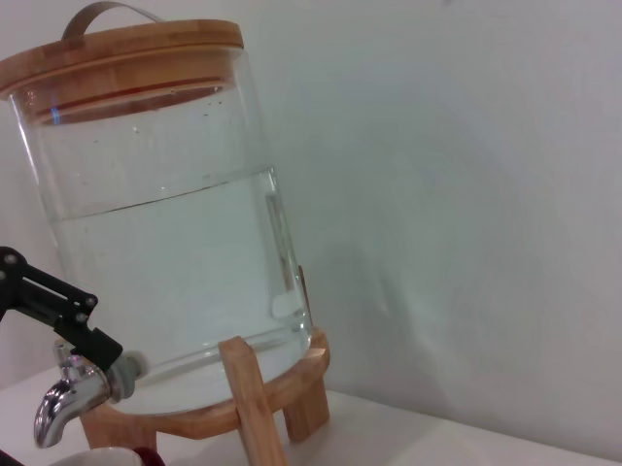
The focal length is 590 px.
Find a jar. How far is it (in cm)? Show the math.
Position in the image: (139, 116)
Edge pixels: (55, 239), (269, 163)
Apparent size = √((269 - 55)² + (239 - 163)²) = 227 px
True size ≈ 13.7 cm
Depth = focal length × true size / apparent size = 590 × 13.7 / 227 = 35.6 cm
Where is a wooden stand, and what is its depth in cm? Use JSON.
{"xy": [296, 392], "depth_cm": 36.9}
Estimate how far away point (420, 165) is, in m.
0.433
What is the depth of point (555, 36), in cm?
34.5
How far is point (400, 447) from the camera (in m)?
0.461
